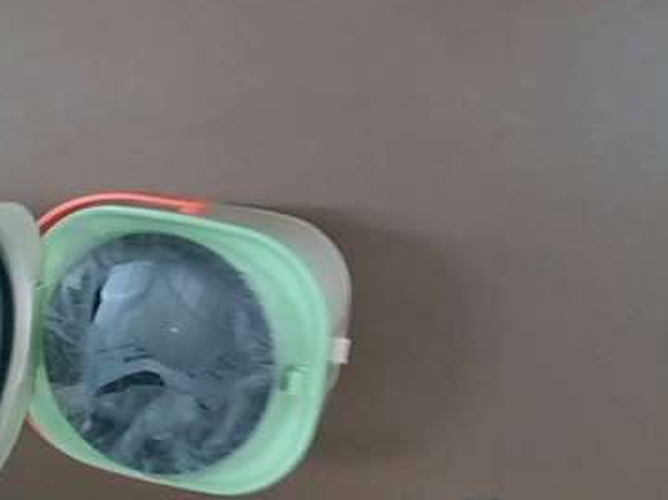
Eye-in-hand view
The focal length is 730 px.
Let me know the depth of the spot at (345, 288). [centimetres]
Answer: 51.8 cm
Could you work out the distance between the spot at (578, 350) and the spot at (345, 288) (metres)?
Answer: 0.179 m
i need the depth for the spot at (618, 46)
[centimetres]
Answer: 51.2 cm
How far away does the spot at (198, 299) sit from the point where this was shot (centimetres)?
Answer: 39.0 cm
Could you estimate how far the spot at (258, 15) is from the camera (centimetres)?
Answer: 55.0 cm
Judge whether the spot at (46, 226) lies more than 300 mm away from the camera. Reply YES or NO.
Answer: YES
